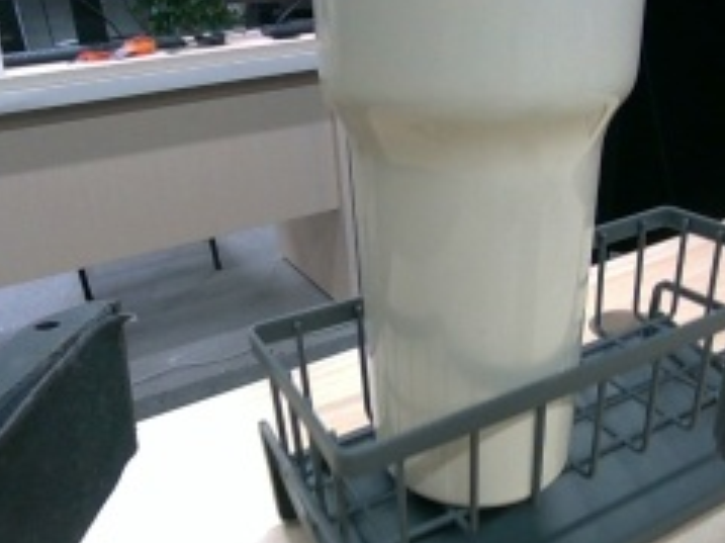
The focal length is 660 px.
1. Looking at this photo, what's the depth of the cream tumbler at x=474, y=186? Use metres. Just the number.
0.185
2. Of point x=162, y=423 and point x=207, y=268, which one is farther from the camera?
point x=207, y=268
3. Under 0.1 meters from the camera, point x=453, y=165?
no
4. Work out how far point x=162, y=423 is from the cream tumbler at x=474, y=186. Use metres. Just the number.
0.273
